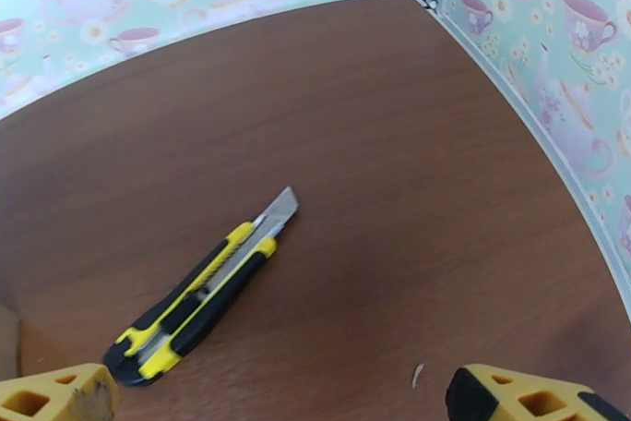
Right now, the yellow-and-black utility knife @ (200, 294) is 16.0 centimeters from the gripper tips.
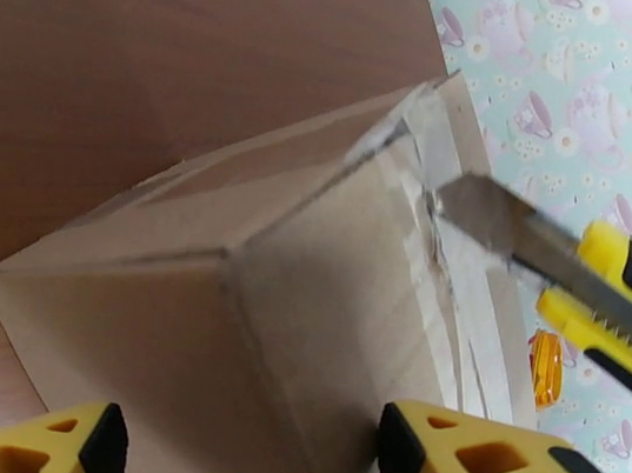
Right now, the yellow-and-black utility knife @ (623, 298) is 8.6 centimeters from the gripper tips.
